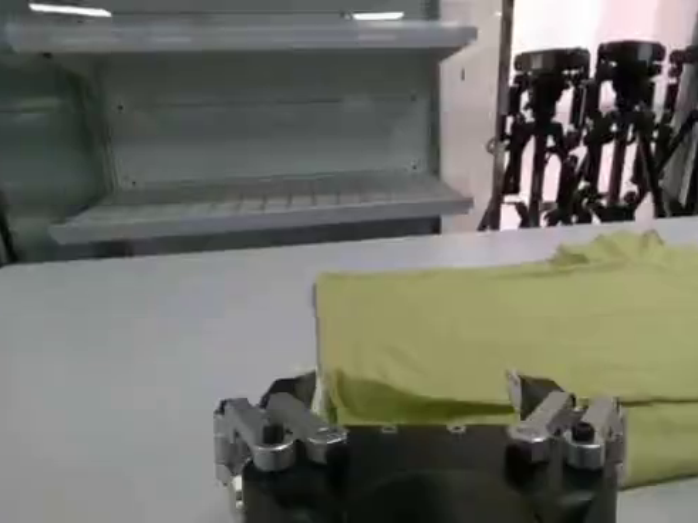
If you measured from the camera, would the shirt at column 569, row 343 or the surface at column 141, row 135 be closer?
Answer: The shirt at column 569, row 343 is closer.
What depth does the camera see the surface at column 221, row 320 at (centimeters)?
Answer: 42.2 cm from the camera.
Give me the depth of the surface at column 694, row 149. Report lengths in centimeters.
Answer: Its depth is about 135.4 cm.
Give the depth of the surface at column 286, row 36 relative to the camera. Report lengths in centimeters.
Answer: The depth is 94.6 cm.
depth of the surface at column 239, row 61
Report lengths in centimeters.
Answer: I'd say 128.0 cm.
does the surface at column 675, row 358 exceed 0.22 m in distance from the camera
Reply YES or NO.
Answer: YES
